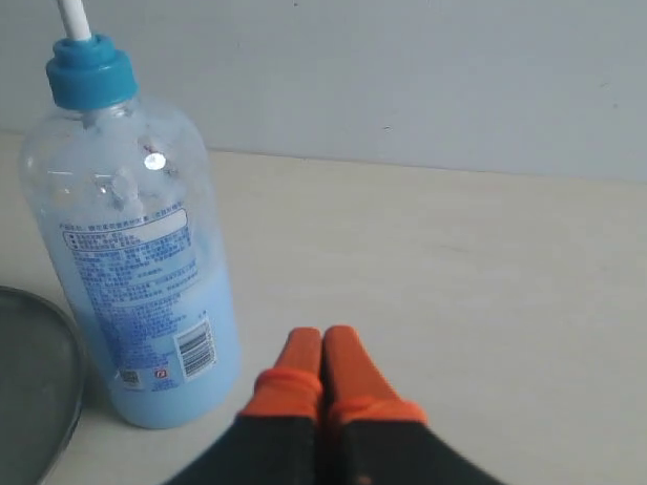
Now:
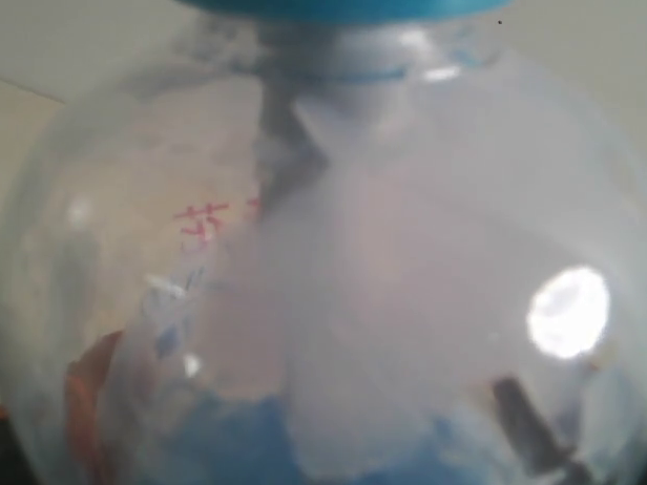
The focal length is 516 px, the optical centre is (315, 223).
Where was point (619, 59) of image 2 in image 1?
[379, 11]
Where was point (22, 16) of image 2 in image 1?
[36, 93]
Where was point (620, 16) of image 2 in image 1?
out of view
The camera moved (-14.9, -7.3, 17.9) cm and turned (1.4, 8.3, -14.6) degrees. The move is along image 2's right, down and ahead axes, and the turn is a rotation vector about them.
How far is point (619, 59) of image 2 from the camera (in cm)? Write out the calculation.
Match in image 1: (379, 11)
Lens distortion: small
With the camera's turn undone = (379, 11) rotated by (-1.4, -8.3, 14.6) degrees = (353, 41)
Parallax in x = 353 − 619 = -266 px
Pixels from centre = 353 − 315 = 38 px
Depth = (focal length × move right − pixels from centre × move ahead) ÷ parallax = (516 × (-14.9) − 38 × 17.9) ÷ (-266) = (-7688.4 − 680.2) ÷ (-266) = -8368.6 ÷ (-266) = 31.5 cm
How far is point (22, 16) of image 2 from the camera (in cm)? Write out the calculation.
Match in image 1: (36, 93)
Lens distortion: small
With the camera's turn undone = (36, 93) rotated by (-1.4, -8.3, 14.6) degrees = (-20, 14)
Parallax in x = -20 − 22 = -42 px
Pixels from centre = -20 − 315 = -335 px
Depth = (focal length × move right − pixels from centre × move ahead) ÷ parallax = (516 × (-14.9) − (-335) × 17.9) ÷ (-42) = (-7688.4 − (-5996.5)) ÷ (-42) = -1691.9 ÷ (-42) = 40.3 cm
